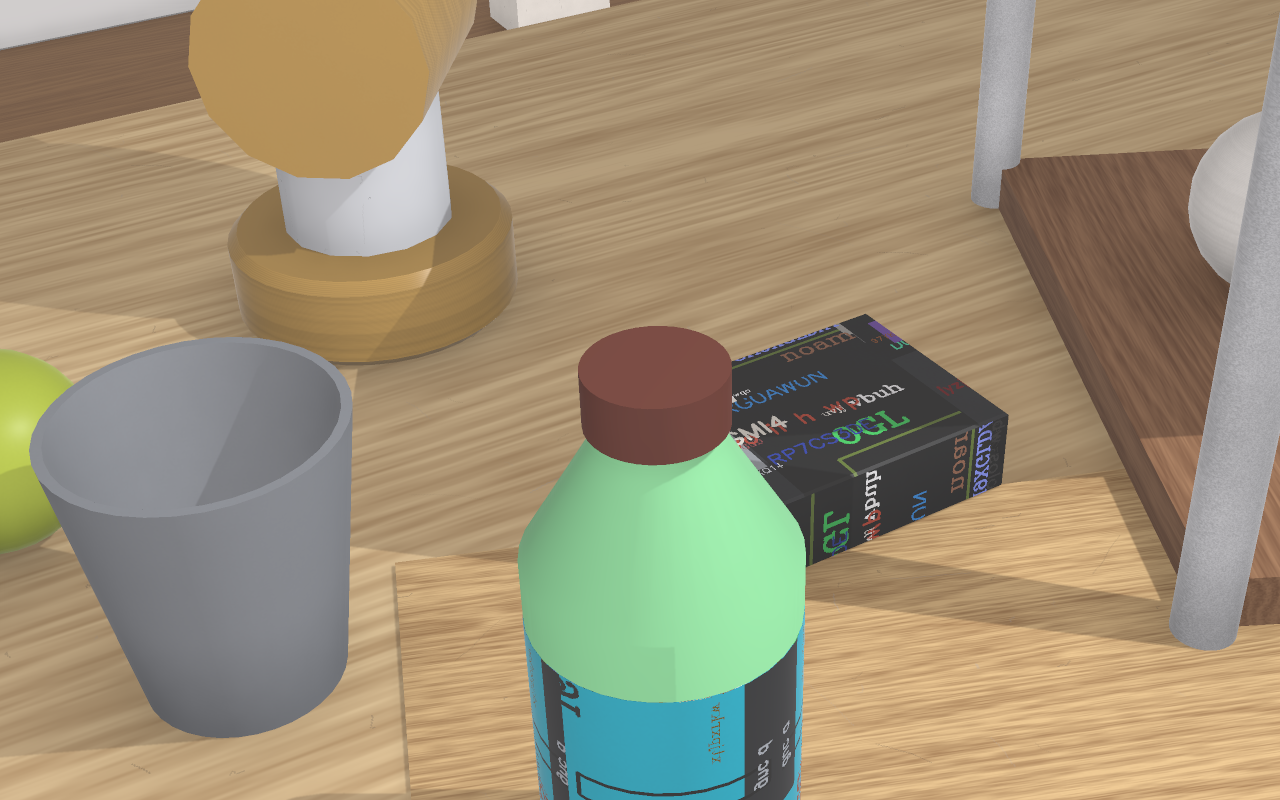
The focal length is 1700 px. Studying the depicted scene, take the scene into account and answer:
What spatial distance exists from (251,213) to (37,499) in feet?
0.57

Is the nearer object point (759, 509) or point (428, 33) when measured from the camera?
point (759, 509)

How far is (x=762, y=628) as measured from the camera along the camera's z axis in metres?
0.34

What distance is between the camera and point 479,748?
1.491 feet

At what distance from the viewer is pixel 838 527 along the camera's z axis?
510 millimetres

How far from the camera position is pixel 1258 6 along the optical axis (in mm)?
876

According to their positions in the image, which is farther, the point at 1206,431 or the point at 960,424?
the point at 960,424

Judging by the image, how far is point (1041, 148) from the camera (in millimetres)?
748

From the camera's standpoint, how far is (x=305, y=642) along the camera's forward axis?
453mm

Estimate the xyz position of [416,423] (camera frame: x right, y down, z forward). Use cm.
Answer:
(-7.7, 0.8, 58.7)

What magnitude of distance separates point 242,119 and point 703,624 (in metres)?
0.32

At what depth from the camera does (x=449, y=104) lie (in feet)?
2.66

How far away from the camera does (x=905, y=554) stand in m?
0.52

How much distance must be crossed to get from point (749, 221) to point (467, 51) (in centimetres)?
23.4

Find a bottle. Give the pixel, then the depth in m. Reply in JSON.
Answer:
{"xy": [663, 592], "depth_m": 0.331}

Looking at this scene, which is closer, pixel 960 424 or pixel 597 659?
pixel 597 659

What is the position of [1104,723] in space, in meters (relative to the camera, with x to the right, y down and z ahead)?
(0.124, 0.086, 0.454)

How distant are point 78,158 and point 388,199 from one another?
0.24 meters
